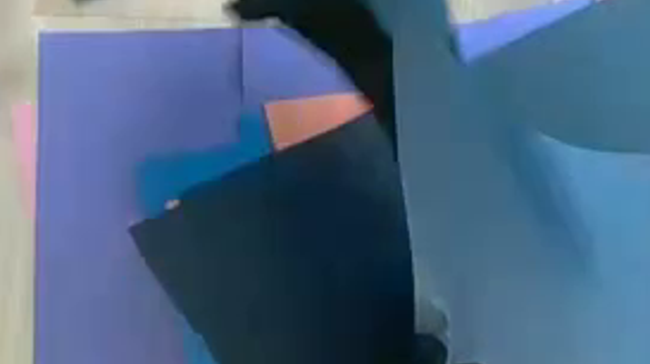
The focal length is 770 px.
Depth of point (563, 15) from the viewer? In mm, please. 240 mm.
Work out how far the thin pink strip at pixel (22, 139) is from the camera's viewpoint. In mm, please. 200 mm.
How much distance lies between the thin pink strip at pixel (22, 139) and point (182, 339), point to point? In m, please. 0.069 m.
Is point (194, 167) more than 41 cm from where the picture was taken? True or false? False.
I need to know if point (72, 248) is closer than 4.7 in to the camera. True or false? False.
